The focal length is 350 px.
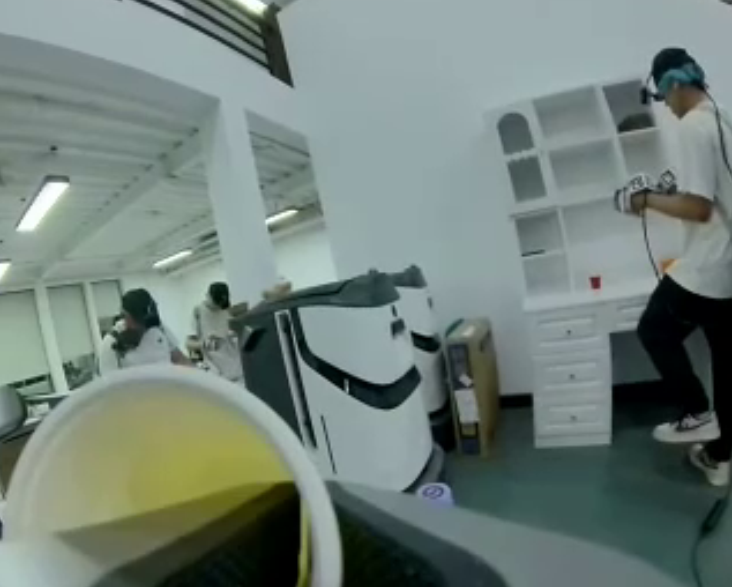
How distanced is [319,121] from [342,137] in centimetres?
26.9

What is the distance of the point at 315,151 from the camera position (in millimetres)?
2642

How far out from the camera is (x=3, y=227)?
250.2cm

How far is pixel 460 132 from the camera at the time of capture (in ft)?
7.02

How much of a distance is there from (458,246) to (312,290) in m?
1.28

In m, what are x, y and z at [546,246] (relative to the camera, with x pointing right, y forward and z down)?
(1.029, 1.916, -0.271)

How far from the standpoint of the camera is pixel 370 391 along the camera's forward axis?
1192 mm

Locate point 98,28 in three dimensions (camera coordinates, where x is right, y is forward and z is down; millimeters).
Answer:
(-1210, 1124, -1298)

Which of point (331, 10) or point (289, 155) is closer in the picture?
point (331, 10)

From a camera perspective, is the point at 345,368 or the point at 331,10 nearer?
the point at 345,368

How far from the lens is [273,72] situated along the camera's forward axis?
268.3cm

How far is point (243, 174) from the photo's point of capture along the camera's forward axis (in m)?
1.90

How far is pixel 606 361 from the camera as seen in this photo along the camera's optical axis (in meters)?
1.50

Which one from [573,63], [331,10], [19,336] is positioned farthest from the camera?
[19,336]

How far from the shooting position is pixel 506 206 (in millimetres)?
1945

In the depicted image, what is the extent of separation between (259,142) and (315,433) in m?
2.71

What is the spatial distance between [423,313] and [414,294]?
5.07 inches

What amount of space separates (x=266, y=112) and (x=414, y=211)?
4.105 ft

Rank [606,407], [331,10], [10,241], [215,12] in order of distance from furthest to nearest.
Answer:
1. [10,241]
2. [331,10]
3. [215,12]
4. [606,407]

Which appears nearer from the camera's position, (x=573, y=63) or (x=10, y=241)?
(x=573, y=63)

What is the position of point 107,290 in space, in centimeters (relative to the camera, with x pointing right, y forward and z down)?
(-407.4, 457.4, -9.2)

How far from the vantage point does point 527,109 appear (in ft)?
5.99

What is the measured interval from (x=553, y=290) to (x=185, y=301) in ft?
17.19
